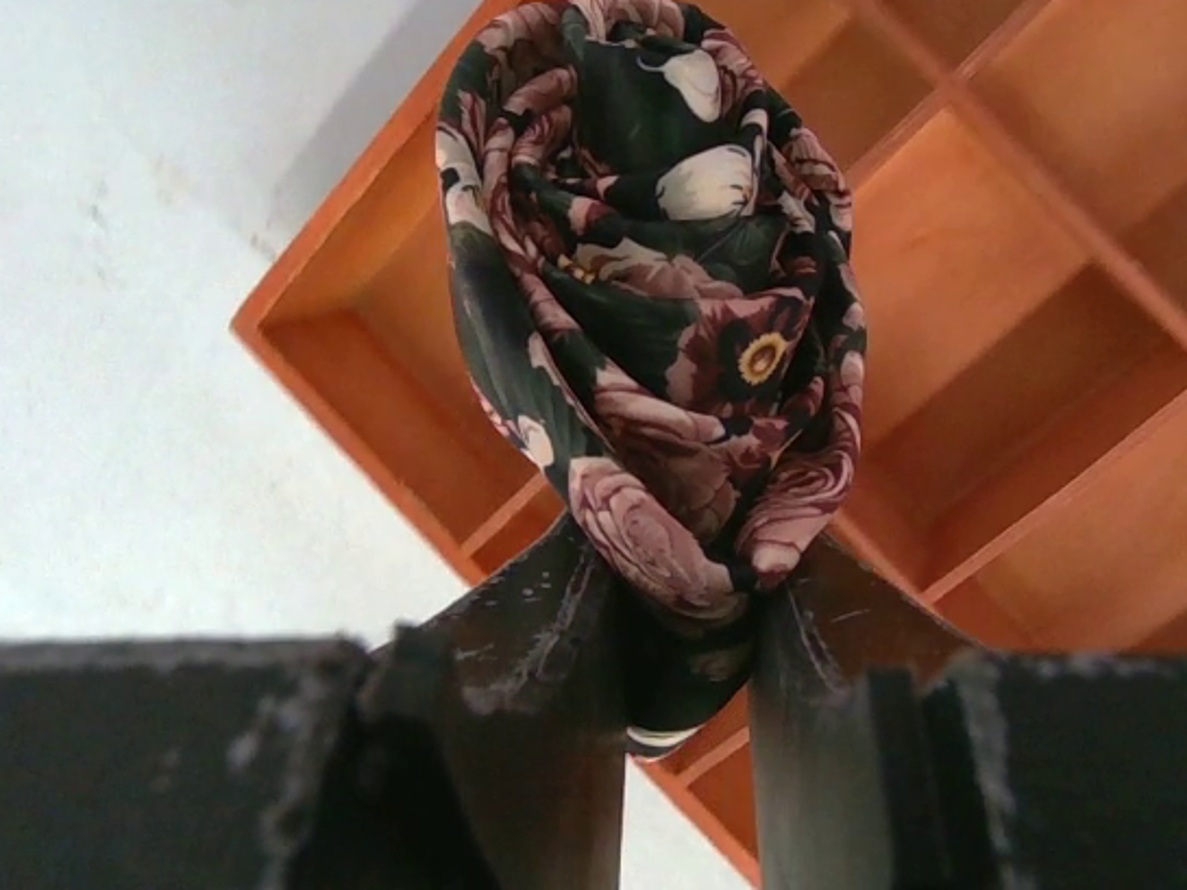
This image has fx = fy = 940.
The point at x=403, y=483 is 5 centimeters above the tabletop.
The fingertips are 13 centimeters off the tabletop.
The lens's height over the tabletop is 27 centimeters.
